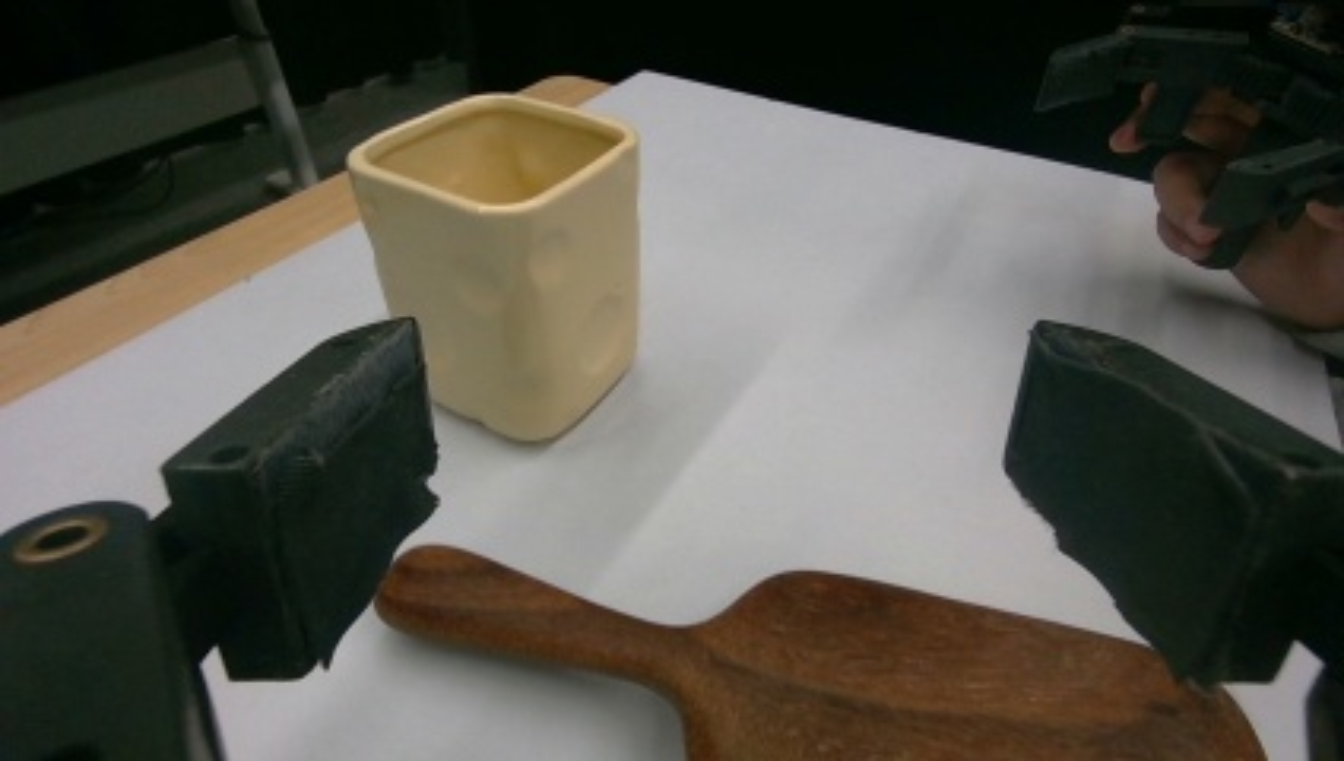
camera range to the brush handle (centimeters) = 20.2
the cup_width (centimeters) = 9.5
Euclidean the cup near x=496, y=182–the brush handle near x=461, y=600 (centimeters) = 17.2
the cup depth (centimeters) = 28.8
